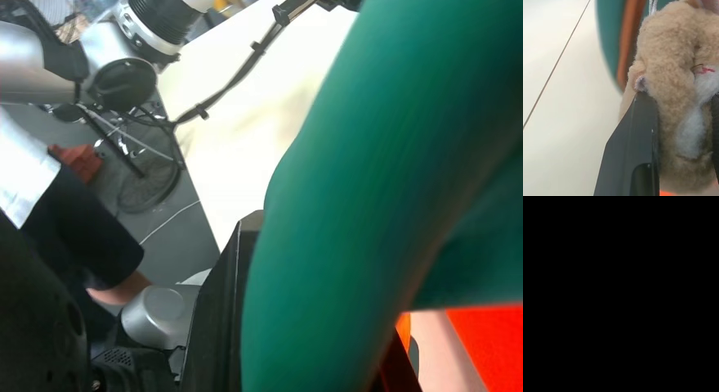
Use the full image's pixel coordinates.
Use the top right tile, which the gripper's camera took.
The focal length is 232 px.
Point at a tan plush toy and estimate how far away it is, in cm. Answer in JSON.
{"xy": [687, 92], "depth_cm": 7.8}
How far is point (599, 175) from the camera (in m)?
0.059
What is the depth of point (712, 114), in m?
0.079
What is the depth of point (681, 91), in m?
0.078
